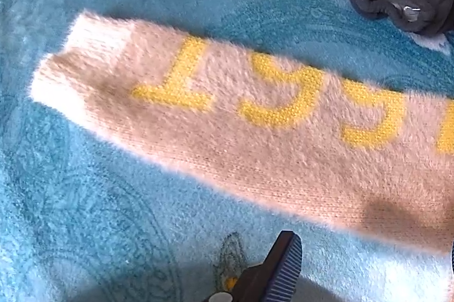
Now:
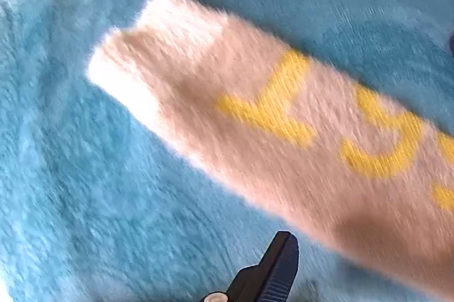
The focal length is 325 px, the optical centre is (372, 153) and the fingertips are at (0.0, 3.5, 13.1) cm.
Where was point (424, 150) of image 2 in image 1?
[326, 97]
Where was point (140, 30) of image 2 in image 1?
[67, 51]
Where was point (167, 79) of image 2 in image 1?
[90, 82]
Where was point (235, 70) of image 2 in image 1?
[144, 64]
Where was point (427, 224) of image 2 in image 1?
[338, 163]
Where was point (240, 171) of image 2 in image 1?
[152, 141]
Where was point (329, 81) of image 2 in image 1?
[225, 54]
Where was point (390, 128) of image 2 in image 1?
[287, 83]
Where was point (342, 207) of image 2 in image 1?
[244, 157]
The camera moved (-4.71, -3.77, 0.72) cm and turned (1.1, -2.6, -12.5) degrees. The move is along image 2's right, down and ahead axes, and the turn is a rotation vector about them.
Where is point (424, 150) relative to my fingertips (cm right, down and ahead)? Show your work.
In image 1: (326, 97)
Lens distortion: small
Without the rotation = (326, 97) rotated by (-1.1, 2.6, 12.5) degrees = (353, 97)
Shift in x = 353 - 424 = -71 px
Pixels from centre = 353 - 372 = -19 px
Depth = (focal length * move right - pixels from centre * move ahead) / shift = (325 * (-4.71) - (-19) * 0.72) / (-71) = (-1530.75 - (-13.68)) / (-71) = -1517.07 / (-71) = 21.4 cm
Right of the camera = (x - centre x) * depth / focal length = (424 - 372) * 21.4 / 325 = 3.4 cm
Down from the camera = (y - centre y) * depth / focal length = (150 - 153) * 21.4 / 325 = -0.2 cm
Offset = (right, down, depth) - fingertips = (3.4, -0.2, 21.4) - (0.0, 3.5, 13.1) = (3.4, -3.7, 8.3) cm
Between the fingers? no
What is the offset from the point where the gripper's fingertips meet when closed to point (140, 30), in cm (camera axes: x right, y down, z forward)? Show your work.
In image 1: (67, 51)
Lens distortion: too large to triangulate
Depth by eye ≈ 14.0 cm
Right of the camera ≈ -13.2 cm
Down from the camera ≈ -7.0 cm
Offset = (right, down, depth) - fingertips = (-13.2, -7.0, 14.0) - (0.0, 3.5, 13.1) = (-13.2, -10.5, 0.9) cm
Between the fingers? no
